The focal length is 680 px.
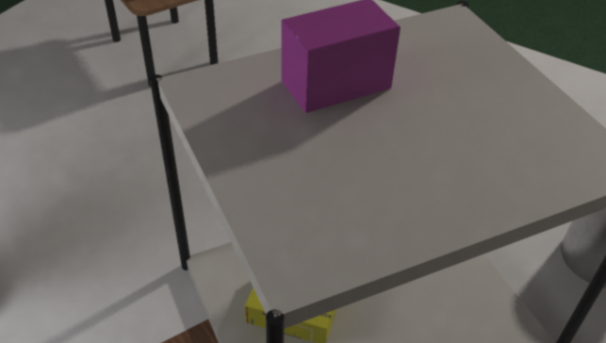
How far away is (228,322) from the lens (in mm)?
686

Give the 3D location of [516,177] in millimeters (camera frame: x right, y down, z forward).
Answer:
(157, 5, 499)

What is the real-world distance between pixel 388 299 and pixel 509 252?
0.170 meters

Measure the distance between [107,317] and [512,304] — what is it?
426mm

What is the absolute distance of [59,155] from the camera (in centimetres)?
88.0

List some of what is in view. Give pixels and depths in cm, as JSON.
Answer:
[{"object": "box", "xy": [338, 54], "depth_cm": 51.7}]

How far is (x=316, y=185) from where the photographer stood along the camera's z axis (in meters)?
0.488

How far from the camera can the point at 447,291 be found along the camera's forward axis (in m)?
0.721

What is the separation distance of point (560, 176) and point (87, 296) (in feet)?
1.629

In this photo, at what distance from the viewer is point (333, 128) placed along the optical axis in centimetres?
53.2

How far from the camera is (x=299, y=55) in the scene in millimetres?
519

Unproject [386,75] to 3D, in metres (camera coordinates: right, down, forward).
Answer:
(0.069, -0.078, 0.557)

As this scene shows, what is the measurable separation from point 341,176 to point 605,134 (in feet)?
0.706

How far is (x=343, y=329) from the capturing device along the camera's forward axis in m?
0.684

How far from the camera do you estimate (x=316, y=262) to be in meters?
0.438
